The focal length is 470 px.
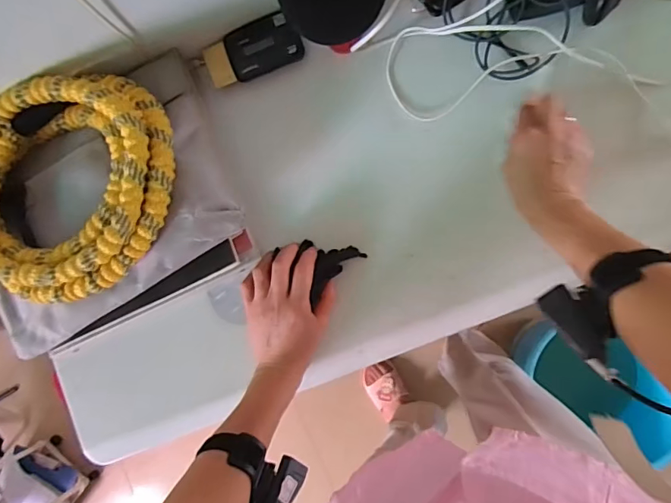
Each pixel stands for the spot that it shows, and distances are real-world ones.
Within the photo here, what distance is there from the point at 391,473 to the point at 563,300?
9.97 inches

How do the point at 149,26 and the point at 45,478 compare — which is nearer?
the point at 149,26

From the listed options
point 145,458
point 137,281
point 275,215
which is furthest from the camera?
point 145,458

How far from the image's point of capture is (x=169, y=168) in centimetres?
48.9

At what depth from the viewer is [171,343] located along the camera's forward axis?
2.284 feet

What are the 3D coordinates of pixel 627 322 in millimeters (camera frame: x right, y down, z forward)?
(223, 55, 369)

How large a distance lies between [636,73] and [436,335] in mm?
369

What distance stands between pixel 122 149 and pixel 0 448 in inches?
54.54

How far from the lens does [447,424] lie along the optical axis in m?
1.197

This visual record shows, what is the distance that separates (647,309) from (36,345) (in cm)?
62.5

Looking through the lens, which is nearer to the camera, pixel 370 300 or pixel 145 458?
pixel 370 300

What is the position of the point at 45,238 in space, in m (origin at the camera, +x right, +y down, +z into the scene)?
(-0.350, -0.015, 0.550)

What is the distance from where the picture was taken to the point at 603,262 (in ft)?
1.328

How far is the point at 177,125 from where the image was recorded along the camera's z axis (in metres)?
0.530

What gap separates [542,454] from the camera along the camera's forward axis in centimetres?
48.0

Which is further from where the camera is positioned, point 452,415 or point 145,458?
point 145,458

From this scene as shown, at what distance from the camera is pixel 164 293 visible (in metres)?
0.554

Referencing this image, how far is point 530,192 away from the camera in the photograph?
1.657 feet

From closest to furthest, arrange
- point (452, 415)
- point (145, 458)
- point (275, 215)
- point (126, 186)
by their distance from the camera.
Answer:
point (126, 186) → point (275, 215) → point (452, 415) → point (145, 458)

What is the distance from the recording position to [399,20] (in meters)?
0.572

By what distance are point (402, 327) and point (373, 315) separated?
0.038 m

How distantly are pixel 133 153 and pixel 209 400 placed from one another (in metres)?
0.417

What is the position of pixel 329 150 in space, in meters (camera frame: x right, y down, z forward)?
(-0.009, -0.129, 0.598)
